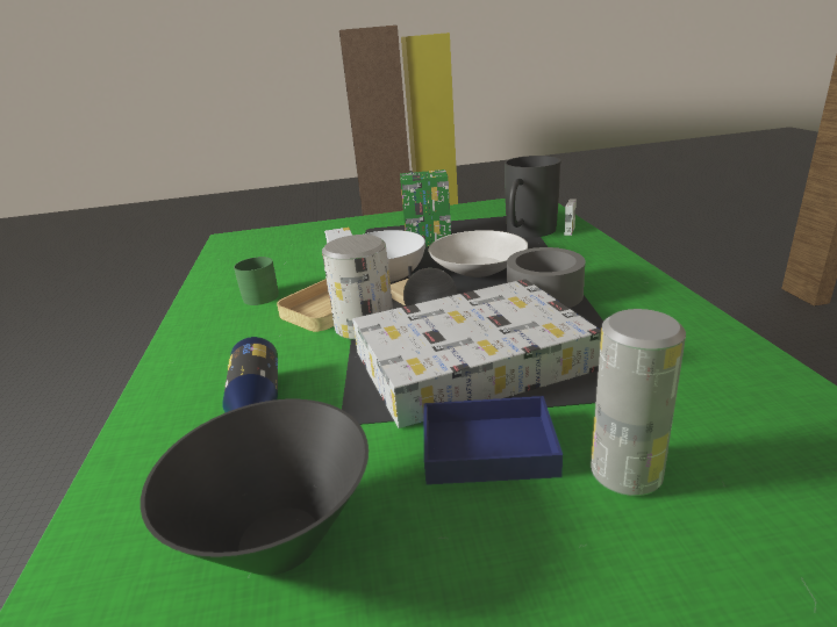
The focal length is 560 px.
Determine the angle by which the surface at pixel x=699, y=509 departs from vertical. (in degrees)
90
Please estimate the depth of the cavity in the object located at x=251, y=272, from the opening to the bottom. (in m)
0.05
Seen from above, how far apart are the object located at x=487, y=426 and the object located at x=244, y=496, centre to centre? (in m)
0.18
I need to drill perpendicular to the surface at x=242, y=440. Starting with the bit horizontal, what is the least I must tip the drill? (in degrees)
31
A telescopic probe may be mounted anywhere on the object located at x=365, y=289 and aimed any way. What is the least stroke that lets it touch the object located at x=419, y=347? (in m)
0.02
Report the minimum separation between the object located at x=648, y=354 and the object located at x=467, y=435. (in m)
0.02
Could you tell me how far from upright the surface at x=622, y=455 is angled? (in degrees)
0
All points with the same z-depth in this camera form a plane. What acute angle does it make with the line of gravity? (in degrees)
27
